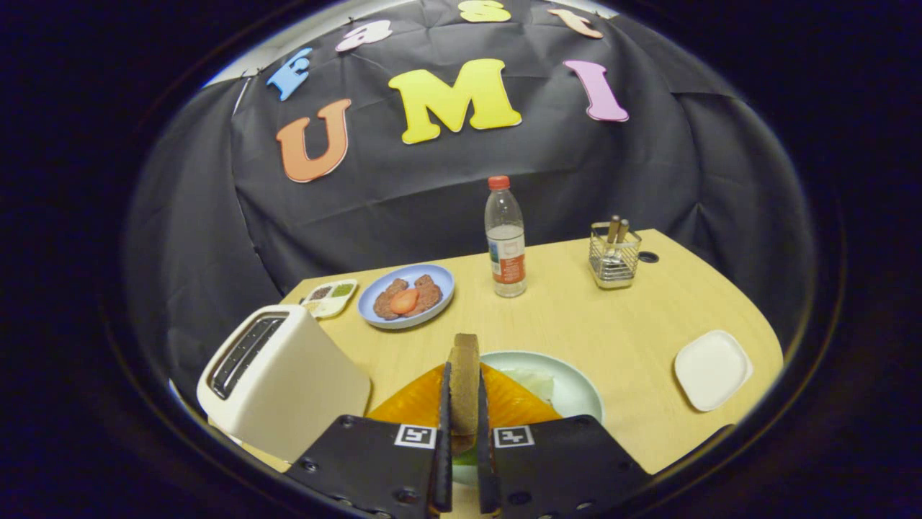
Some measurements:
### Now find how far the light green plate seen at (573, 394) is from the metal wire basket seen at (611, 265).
11.6 inches

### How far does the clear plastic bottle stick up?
9.0 inches

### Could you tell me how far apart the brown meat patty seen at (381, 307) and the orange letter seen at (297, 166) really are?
26.6 inches

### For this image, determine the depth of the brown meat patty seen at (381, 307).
17.1 inches

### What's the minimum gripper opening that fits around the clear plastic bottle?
2.3 inches

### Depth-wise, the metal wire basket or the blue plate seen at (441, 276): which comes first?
The metal wire basket

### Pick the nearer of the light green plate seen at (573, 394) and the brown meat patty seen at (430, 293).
The light green plate

